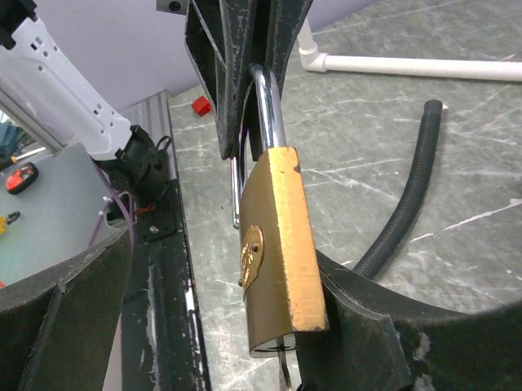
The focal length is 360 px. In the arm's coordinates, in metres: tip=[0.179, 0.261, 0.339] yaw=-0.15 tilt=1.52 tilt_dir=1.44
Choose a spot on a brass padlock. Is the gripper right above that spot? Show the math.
Brass padlock: pixel (280, 274)
Where the gripper would land: (324, 376)
Error right in the image ≈ 0.037 m, after correcting for the viewing angle (in raw pixels, the point is left of the landing spot)
Error up in the image ≈ -0.037 m, after correcting for the viewing angle (in raw pixels, the point is above the landing spot)
Image right, in the arm's axes = (cos(yaw), sin(yaw)) = (cos(-0.15), sin(-0.15)) = (0.989, -0.149)
Image up, in the arm's axes = (-sin(yaw), cos(yaw)) = (0.149, 0.989)
Move = error right × image right + error up × image up = 0.037 × (0.989, -0.149) + (-0.037) × (0.149, 0.989) = (0.031, -0.042) m
Goal = tip + move = (0.179, 0.261) + (0.031, -0.042) = (0.210, 0.219) m
Distance to move = √(0.031² + (-0.042)²) = 0.052 m
Lined up (within 0.02 m)? 0.052 ≥ 0.02, so no
